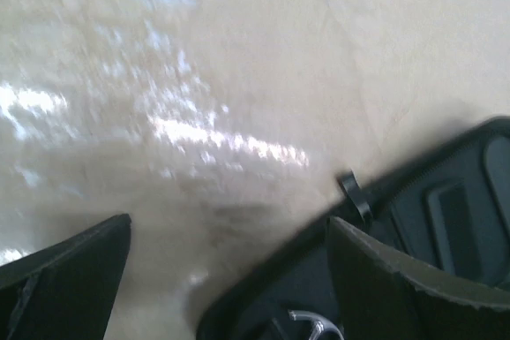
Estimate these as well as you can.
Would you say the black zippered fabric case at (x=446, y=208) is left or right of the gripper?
right
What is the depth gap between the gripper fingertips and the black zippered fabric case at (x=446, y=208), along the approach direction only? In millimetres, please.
33 millimetres
